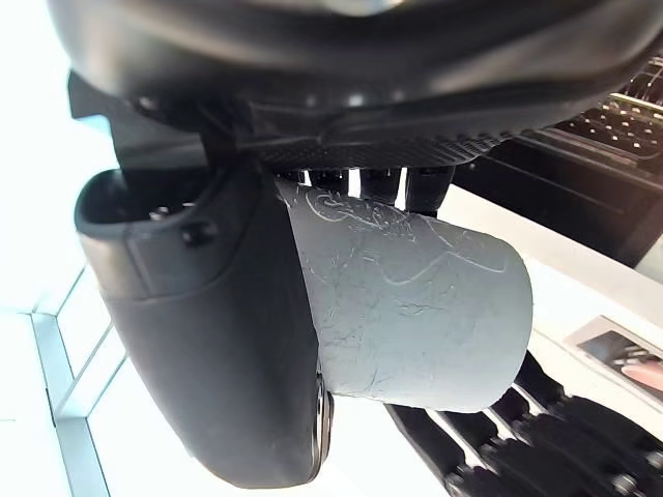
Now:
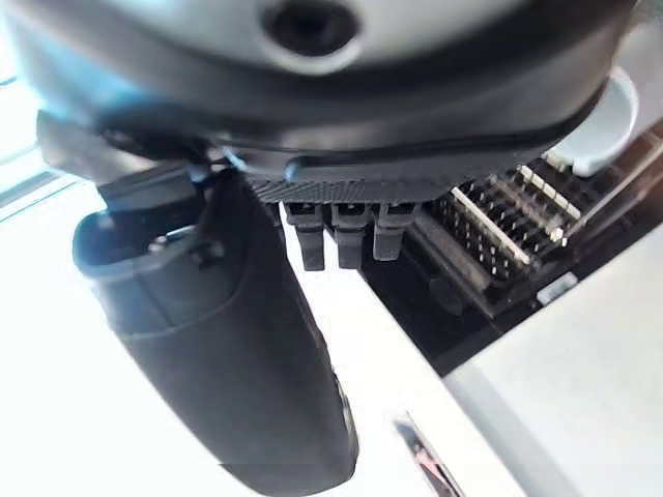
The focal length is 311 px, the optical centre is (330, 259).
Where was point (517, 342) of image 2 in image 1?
out of view
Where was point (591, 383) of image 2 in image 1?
out of view
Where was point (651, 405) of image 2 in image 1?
out of view
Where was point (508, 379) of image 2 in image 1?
out of view
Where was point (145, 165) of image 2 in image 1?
moved
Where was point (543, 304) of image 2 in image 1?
out of view
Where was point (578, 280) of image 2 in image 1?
out of view
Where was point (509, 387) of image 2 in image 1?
out of view
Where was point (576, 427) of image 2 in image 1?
out of view
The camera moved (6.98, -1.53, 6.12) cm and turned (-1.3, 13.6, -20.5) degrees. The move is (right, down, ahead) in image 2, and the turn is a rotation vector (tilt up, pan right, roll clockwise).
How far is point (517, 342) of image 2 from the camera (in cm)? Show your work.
Same point in image 1: out of view, so can't triangulate
Depth by eye ≈ 36.7 cm
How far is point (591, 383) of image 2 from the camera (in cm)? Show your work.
Same point in image 1: out of view, so can't triangulate
Depth by eye ≈ 33.7 cm
